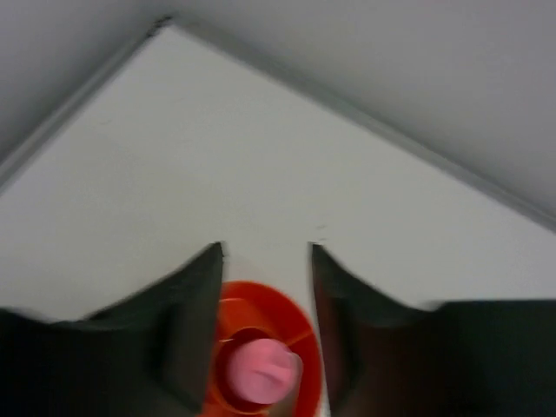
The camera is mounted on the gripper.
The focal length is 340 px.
Estimate the distance from the camera to the pink-capped tube near (261, 369). [millimetres] Return JSON.
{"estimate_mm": 230}

Range to the round orange tub near (295, 317) (millimetres)? Return JSON.
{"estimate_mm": 330}

How far back from the lens is the spot at (259, 84) (millimetres)? Return JSON.
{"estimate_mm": 570}

The spot at (192, 201) is it farther from camera than the spot at (373, 106)? Return JSON.
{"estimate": false}

